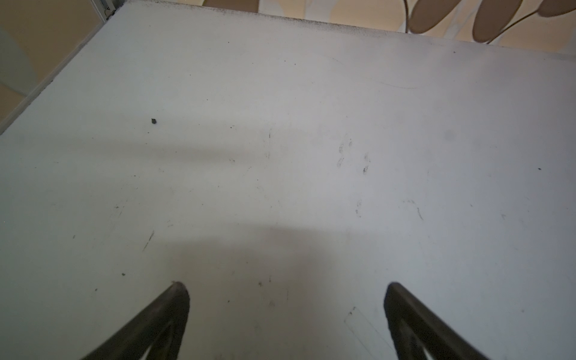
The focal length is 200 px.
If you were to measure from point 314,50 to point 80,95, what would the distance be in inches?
10.91

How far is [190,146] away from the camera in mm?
182

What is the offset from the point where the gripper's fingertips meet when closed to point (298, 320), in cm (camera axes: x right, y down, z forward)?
(0.7, 3.3, 3.2)

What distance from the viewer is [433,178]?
7.60 inches

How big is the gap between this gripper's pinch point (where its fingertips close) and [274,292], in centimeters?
4.4

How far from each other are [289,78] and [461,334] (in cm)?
26.6

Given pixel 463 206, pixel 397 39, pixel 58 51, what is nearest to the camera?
pixel 463 206

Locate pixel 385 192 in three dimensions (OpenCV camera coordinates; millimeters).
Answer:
(87, 11, 179)

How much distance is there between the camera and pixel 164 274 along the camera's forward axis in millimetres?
132

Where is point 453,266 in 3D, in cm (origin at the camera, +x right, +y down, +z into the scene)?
(12.6, 6.2, 15.3)

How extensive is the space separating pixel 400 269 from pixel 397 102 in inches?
7.29

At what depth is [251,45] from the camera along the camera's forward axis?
0.906 ft

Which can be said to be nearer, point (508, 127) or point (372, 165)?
point (372, 165)

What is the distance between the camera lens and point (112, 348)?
0.199 ft

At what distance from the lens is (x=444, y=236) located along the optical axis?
164mm

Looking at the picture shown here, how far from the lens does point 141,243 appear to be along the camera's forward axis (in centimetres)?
13.9

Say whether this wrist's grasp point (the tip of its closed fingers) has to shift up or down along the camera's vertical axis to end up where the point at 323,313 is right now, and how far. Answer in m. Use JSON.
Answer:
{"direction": "down", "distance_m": 0.031}

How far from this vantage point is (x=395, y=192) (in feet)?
0.592

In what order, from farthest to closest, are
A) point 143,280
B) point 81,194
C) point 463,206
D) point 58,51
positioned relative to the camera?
point 58,51 > point 463,206 > point 81,194 > point 143,280

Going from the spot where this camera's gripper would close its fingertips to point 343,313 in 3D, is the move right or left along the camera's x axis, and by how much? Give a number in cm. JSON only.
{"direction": "right", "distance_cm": 3.7}

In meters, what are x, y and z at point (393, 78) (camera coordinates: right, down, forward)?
(0.142, -0.126, 0.270)

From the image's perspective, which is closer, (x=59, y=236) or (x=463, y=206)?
(x=59, y=236)

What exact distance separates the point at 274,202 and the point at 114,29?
0.320 m

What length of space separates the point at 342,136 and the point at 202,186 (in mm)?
142

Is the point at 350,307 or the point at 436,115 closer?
the point at 350,307

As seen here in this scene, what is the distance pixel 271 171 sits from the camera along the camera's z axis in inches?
6.99

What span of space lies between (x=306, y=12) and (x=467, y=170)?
334 mm
